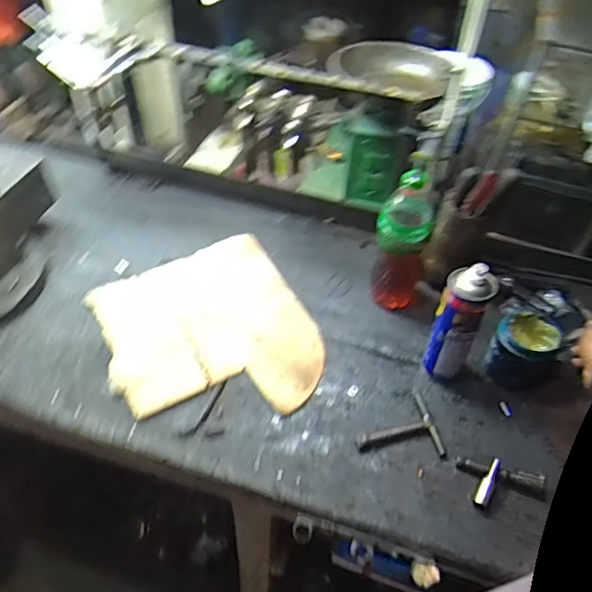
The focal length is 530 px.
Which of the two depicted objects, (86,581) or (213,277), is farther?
(86,581)

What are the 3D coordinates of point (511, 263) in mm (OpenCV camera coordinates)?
(411, -63, 1015)

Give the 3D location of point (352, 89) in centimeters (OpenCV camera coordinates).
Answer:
(8.9, -32.9, 84.8)

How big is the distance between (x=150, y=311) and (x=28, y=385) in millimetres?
222

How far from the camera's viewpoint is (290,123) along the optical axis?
2.787ft

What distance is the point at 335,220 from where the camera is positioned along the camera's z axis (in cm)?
112.9

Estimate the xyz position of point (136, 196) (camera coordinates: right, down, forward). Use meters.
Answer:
(-0.342, -0.215, 1.146)

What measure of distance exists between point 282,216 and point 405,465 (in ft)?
1.896

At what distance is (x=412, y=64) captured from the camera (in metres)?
1.098

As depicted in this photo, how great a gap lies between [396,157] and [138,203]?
1.814 feet

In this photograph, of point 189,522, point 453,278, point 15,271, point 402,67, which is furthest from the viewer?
point 189,522

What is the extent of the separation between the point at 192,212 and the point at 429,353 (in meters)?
0.555

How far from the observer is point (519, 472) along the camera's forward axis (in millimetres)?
759

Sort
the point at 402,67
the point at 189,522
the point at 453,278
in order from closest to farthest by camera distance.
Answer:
1. the point at 453,278
2. the point at 402,67
3. the point at 189,522

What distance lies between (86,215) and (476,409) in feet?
2.722

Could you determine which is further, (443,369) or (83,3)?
(83,3)

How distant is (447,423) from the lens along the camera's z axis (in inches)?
32.01

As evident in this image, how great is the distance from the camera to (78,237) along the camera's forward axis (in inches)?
40.98

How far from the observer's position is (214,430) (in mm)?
808

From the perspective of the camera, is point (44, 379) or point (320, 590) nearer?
point (44, 379)

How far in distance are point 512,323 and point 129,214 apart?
761 mm

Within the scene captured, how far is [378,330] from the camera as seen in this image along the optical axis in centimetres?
92.4

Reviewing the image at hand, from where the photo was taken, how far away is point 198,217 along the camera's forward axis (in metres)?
1.081
